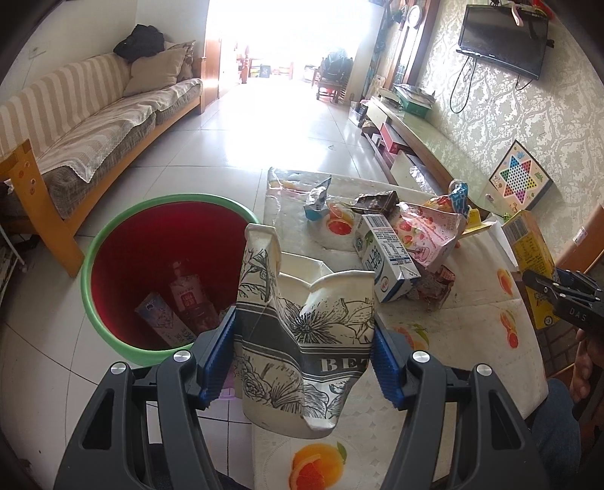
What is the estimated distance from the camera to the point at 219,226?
327 millimetres

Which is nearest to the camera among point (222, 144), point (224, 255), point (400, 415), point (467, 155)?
point (400, 415)

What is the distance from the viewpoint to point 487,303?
0.305m

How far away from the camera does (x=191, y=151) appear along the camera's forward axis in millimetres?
1284

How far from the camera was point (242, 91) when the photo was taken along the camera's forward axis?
2.552 m

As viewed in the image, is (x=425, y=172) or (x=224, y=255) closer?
(x=224, y=255)

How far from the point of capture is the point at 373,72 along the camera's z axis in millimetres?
2272

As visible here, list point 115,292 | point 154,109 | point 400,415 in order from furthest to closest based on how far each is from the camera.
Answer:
point 154,109 > point 115,292 > point 400,415

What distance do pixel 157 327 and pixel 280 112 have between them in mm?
2329

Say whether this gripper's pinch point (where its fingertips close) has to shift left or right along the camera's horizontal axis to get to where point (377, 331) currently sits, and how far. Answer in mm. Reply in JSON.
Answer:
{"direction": "right", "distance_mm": 34}

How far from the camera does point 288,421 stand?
75 mm

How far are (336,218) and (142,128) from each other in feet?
3.992

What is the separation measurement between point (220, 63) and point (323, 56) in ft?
4.506

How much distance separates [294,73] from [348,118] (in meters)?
2.551

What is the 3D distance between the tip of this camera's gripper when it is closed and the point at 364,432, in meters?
0.162

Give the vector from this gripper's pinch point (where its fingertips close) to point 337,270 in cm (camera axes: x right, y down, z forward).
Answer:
(4.6, -1.3, 17.1)

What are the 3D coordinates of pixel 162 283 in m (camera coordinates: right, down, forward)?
(-0.246, 0.052, 0.352)

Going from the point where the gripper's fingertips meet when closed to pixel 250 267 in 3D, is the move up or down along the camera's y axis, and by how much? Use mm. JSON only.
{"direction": "up", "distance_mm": 28}

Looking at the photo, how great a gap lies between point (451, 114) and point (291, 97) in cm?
212.1

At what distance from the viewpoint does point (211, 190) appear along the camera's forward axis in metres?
1.056

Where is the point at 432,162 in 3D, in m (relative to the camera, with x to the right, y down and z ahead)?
(0.606, -0.424, 0.896)

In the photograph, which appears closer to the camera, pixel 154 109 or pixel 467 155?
pixel 154 109

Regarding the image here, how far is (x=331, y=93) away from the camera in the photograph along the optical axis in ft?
8.685

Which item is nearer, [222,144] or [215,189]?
[215,189]

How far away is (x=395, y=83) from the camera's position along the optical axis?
174.0cm

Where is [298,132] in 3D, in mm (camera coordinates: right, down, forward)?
(-35, -985, 1702)

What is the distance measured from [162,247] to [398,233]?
359 mm
